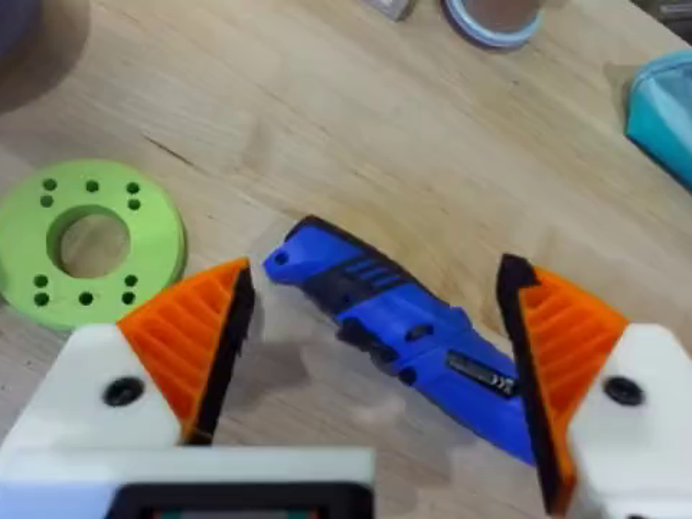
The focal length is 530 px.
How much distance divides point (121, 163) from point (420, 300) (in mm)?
182

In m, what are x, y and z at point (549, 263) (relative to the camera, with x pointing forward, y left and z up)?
(0.359, -0.140, -0.003)

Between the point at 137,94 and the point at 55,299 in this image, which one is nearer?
the point at 55,299

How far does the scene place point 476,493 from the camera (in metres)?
0.314

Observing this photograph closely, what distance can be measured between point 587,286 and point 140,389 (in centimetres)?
32.0

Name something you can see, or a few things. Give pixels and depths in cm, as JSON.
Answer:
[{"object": "blue screwdriver", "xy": [401, 335], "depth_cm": 28.3}]

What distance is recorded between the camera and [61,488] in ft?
0.343

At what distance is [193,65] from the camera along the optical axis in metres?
0.318

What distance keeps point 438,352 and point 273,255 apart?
10.3 centimetres

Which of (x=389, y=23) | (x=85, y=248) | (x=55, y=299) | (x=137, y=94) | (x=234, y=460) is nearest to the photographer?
(x=234, y=460)

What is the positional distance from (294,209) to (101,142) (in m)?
0.112

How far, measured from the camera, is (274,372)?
0.296 m

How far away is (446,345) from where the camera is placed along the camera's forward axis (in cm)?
28.5

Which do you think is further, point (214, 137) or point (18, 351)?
point (214, 137)

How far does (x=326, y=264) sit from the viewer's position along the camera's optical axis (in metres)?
0.281

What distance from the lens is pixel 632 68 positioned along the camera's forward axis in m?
0.415

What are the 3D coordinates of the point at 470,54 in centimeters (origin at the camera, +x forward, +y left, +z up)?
(37.5, -9.0, 14.8)

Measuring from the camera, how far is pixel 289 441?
292 mm
